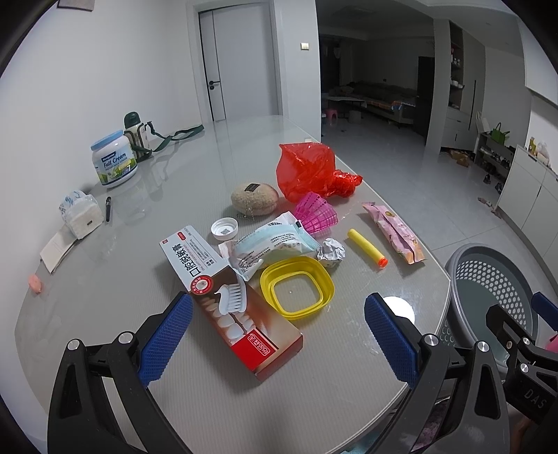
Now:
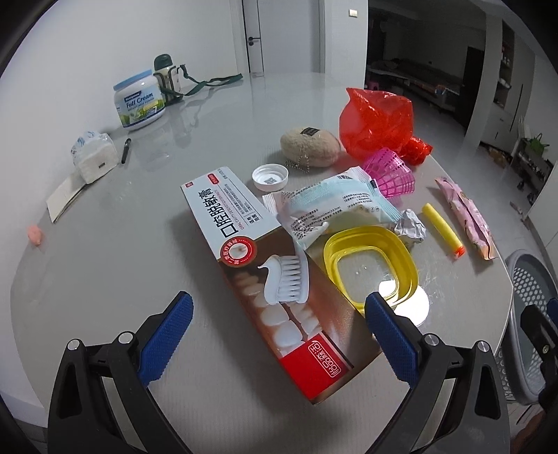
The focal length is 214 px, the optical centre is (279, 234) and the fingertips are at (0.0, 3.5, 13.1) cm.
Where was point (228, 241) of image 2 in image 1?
[195, 279]
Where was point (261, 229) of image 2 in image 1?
[215, 269]
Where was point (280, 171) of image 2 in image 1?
[232, 223]
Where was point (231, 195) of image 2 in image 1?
[194, 247]
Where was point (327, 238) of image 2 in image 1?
[263, 270]
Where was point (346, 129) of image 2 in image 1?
[281, 179]
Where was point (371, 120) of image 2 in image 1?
[300, 169]
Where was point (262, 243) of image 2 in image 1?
[216, 278]
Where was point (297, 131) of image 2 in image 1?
[242, 189]
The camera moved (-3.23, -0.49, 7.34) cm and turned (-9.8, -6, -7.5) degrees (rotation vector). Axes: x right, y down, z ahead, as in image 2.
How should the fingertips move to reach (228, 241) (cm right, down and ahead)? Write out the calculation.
In image 1: (195, 279)
Lens distortion: small
With the camera's turn undone = (195, 279) rotated by (9.8, 6, 7.5) degrees = (219, 232)
Disparity in x = 219 - 228 = -9 px, too small to triangulate
Depth: about 14.4 cm
Right of the camera = (x - centre x) * depth / focal length = (228 - 279) * 14.4 / 214 = -3.4 cm
Down from the camera = (y - centre y) * depth / focal length = (241 - 234) * 14.4 / 214 = 0.5 cm
Offset = (right, down, depth) - fingertips = (-3.4, 0.5, 14.4) - (0.0, 3.5, 13.1) = (-3.4, -3.0, 1.3) cm
Is that point where the fingertips would close? no
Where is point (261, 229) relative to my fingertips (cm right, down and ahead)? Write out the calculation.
In image 1: (215, 269)
Lens distortion: too large to triangulate
Depth: about 15.0 cm
Right of the camera = (x - centre x) * depth / focal length = (261 - 279) * 15.0 / 214 = -1.3 cm
Down from the camera = (y - centre y) * depth / focal length = (229 - 234) * 15.0 / 214 = -0.4 cm
Offset = (right, down, depth) - fingertips = (-1.3, -0.4, 15.0) - (0.0, 3.5, 13.1) = (-1.3, -3.9, 1.9) cm
Is that point where the fingertips would close? no
